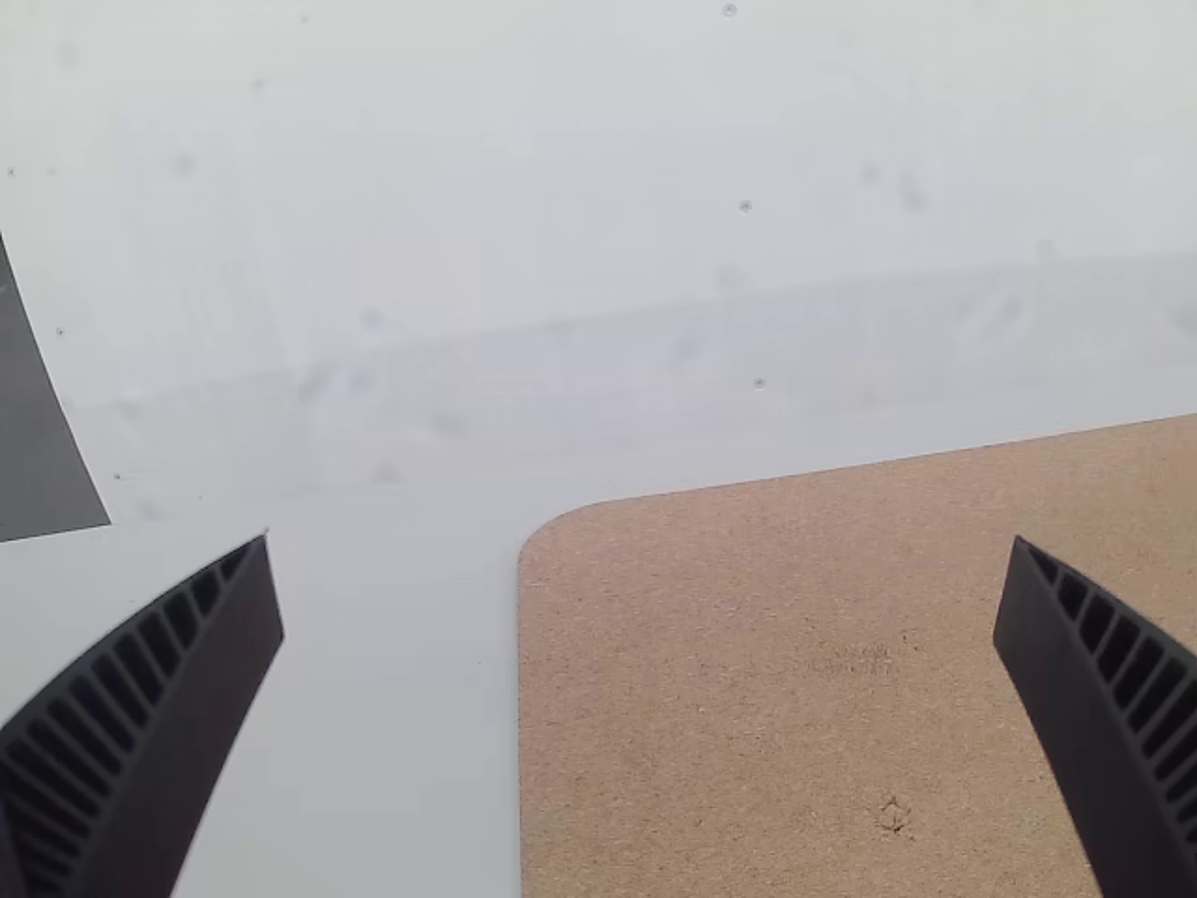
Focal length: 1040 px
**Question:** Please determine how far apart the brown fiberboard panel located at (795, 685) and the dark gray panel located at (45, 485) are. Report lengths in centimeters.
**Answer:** approximately 74.8 cm

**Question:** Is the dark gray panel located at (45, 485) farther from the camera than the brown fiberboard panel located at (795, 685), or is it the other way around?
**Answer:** the dark gray panel

